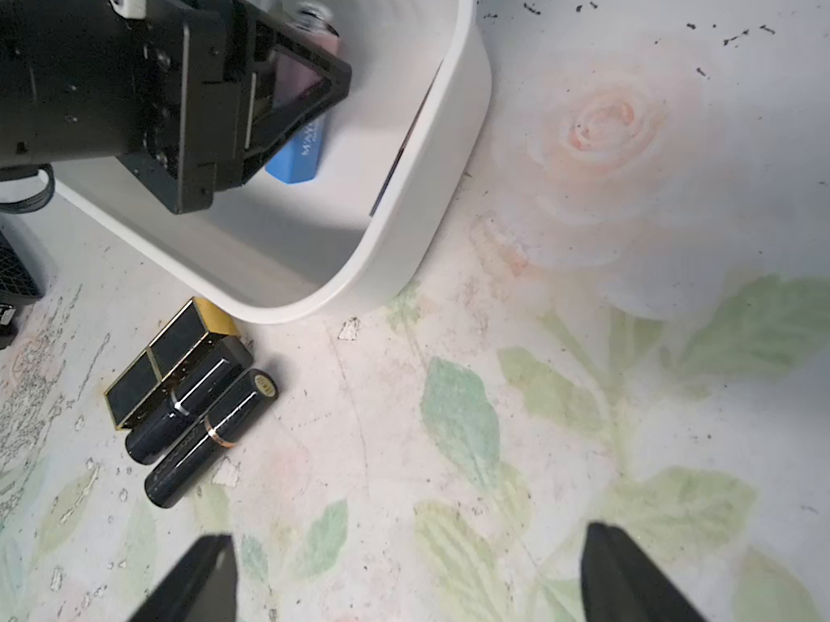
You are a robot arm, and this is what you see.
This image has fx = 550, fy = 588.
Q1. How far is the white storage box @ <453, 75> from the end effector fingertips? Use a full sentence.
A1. From the fingertips, the distance to the white storage box @ <453, 75> comes to 150 mm.

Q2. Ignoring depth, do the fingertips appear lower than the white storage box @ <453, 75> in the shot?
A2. Yes.

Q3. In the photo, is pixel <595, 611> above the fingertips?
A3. No.

